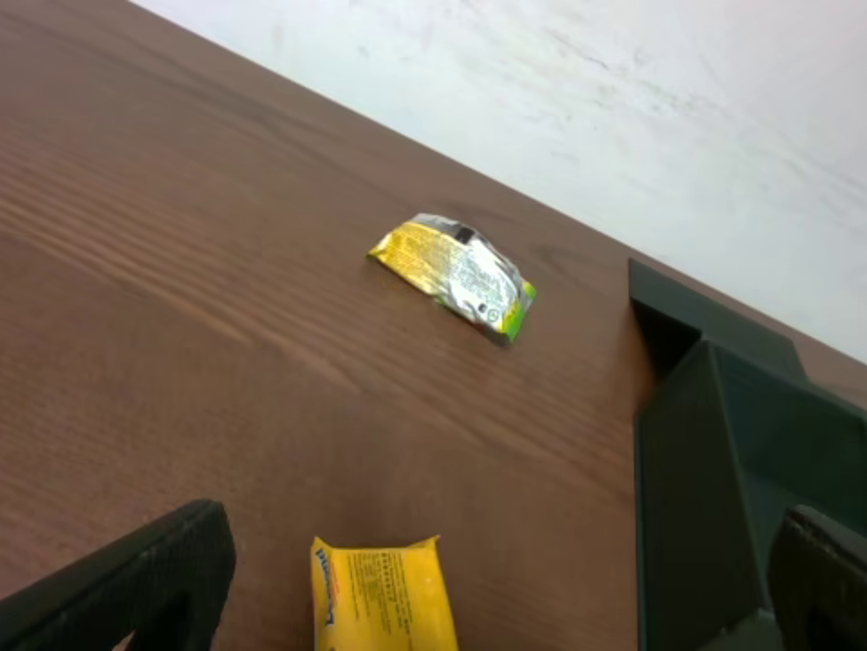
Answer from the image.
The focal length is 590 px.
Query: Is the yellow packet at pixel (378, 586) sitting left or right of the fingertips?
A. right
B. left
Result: B
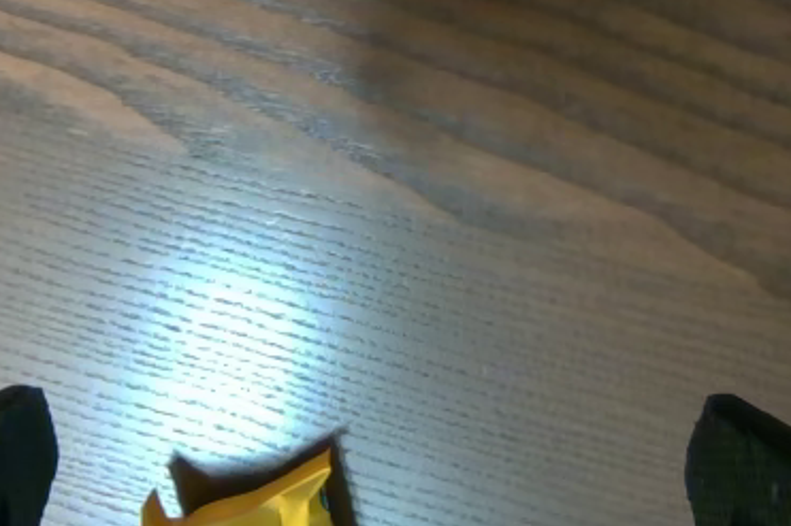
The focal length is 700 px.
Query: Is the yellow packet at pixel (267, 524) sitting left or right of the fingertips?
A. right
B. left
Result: B
